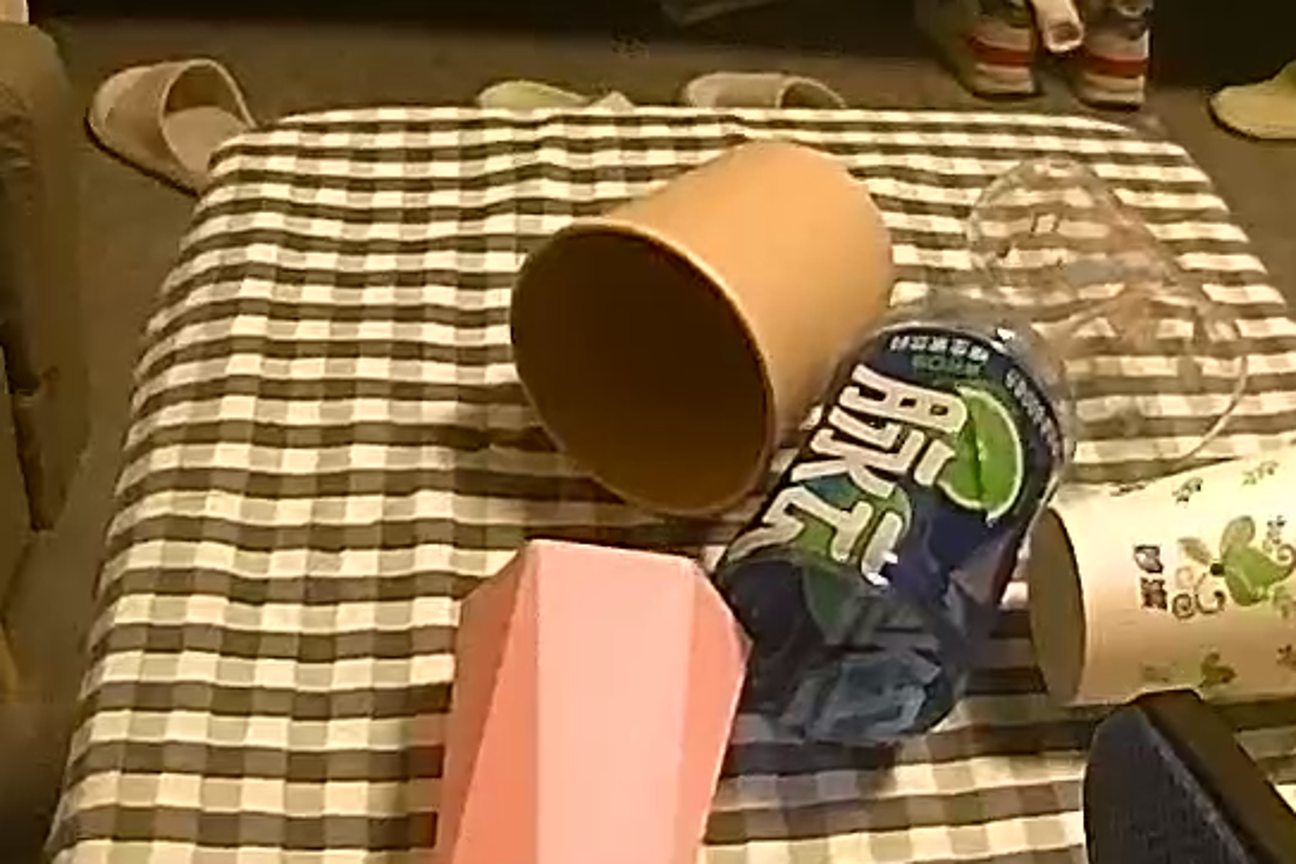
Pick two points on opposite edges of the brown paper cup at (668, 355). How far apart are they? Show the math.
Physical span ≈ 11.3 cm
Edges: (540, 418), (890, 248)
Apparent span = √((890 - 540)² + (418 - 248)²) = 389 px
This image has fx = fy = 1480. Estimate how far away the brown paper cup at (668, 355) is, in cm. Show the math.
Distance = focal length × physical span / apparent span = 1480 × 11.3 / 389 = 43.0 cm
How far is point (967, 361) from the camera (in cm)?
36.3
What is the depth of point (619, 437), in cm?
42.5
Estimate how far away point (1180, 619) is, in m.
0.32
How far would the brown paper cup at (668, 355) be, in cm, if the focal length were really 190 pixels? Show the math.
Distance = focal length × physical span / apparent span = 190 × 11.3 / 389 = 5.5 cm
